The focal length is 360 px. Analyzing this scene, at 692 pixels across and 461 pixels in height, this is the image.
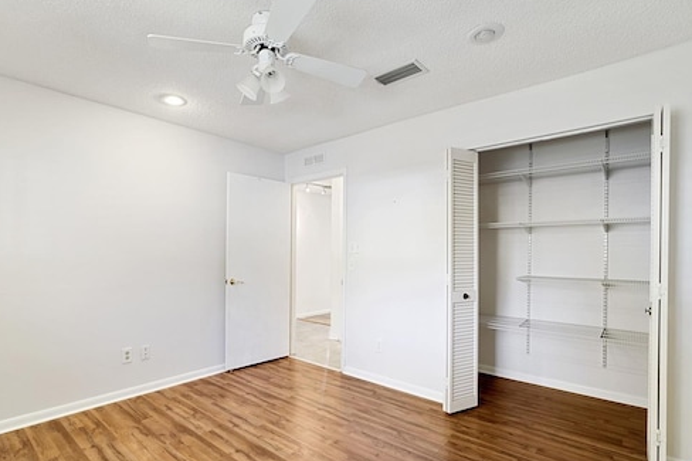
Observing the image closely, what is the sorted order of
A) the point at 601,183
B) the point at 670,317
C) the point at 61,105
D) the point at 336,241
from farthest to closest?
1. the point at 336,241
2. the point at 601,183
3. the point at 61,105
4. the point at 670,317

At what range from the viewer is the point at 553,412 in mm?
3007

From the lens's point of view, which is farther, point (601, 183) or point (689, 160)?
point (601, 183)

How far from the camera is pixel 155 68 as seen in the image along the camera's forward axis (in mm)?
2561

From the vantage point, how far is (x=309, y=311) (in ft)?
25.6

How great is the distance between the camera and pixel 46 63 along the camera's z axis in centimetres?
246

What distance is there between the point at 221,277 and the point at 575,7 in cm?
358

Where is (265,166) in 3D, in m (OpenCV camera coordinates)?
(-1.01, -0.77, 4.53)

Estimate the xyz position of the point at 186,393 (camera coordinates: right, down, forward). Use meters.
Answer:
(-1.50, 1.53, 3.21)

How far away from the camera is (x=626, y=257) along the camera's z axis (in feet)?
10.9

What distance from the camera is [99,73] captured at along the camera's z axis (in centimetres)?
261

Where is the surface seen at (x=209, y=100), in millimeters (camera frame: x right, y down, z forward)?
(-1155, -1075, 3072)

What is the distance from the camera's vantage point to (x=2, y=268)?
98.6 inches

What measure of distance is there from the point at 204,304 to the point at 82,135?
74.4 inches

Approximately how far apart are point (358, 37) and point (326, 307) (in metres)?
6.69

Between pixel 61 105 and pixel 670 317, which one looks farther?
pixel 61 105

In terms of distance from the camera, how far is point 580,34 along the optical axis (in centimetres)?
232

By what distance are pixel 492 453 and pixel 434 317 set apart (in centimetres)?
118

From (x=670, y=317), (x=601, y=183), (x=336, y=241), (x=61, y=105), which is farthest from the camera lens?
(x=336, y=241)

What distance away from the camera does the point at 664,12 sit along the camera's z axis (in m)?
2.13

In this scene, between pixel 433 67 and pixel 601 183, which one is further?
pixel 601 183

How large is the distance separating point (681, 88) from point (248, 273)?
12.5 feet

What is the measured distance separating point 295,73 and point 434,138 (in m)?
1.44
